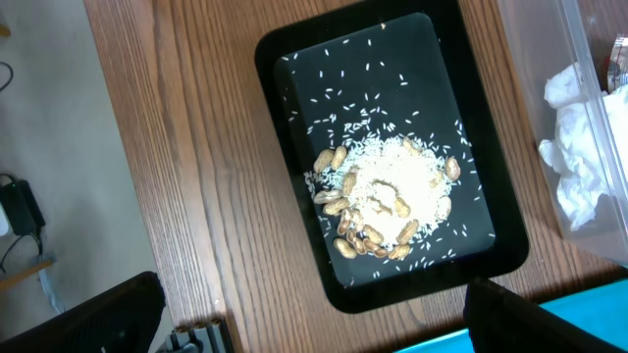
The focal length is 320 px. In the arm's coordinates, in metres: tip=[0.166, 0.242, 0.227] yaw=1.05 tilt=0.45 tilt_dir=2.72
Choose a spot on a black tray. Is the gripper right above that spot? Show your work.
Black tray: at (424, 23)
Going straight down, the gripper lands at: (325, 208)
Gap right in the image: about 0.099 m
Gap up in the image: about 0.186 m
Image right, in the arm's axes = (cos(yaw), sin(yaw)) = (cos(1.05), sin(1.05)) = (0.498, 0.867)
Image up, in the arm's axes = (-sin(yaw), cos(yaw)) = (-0.867, 0.498)
Move = gap right * image right + gap up * image up = 0.099 * (0.498, 0.867) + 0.186 * (-0.867, 0.498) = (-0.112, 0.178) m
Target = tip + move = (0.166, 0.242) + (-0.112, 0.178) = (0.054, 0.420) m
Length of the move = sqrt((-0.112)^2 + 0.178^2) = 0.210 m
Lined up (within 0.02 m)? 0.210 >= 0.02, so no
